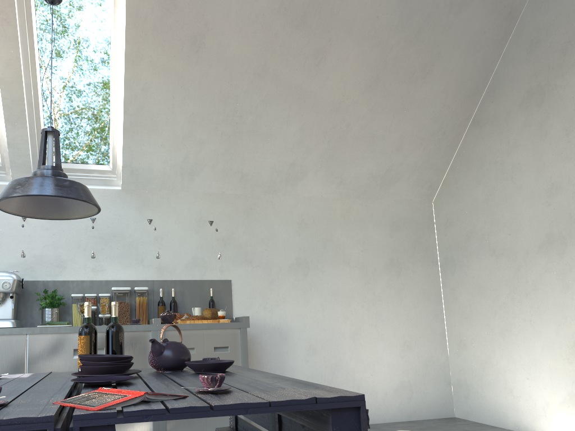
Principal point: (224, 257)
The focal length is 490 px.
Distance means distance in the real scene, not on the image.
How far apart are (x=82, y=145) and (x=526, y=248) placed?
4.10 meters

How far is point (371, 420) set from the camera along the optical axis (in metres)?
4.99

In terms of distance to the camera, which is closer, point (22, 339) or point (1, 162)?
point (22, 339)

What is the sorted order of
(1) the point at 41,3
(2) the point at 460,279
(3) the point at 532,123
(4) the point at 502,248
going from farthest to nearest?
1. (2) the point at 460,279
2. (4) the point at 502,248
3. (3) the point at 532,123
4. (1) the point at 41,3

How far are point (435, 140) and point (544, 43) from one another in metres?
1.22

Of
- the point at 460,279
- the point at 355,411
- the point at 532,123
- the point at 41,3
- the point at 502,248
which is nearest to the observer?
the point at 355,411

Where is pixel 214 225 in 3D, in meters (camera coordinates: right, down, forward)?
(-0.12, -0.31, 4.91)

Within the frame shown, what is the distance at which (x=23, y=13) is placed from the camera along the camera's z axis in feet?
12.3

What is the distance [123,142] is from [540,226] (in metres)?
3.70

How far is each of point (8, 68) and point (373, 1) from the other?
9.93 ft

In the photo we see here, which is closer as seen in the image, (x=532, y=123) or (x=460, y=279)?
(x=532, y=123)

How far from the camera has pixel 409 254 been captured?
17.7 ft

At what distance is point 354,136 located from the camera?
15.9 ft

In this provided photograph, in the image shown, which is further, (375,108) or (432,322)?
(432,322)

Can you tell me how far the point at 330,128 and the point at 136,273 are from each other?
2337 mm

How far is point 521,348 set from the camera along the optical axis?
14.4 ft

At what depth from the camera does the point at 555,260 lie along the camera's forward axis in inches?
160

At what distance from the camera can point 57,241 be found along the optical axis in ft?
14.8

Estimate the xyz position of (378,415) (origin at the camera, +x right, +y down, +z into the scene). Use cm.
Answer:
(154, 162, 502)

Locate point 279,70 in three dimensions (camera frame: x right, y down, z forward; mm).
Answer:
(483, -1634, 4304)

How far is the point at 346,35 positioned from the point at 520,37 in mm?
1616

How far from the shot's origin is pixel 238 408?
126 centimetres

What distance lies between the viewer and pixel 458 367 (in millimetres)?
5184
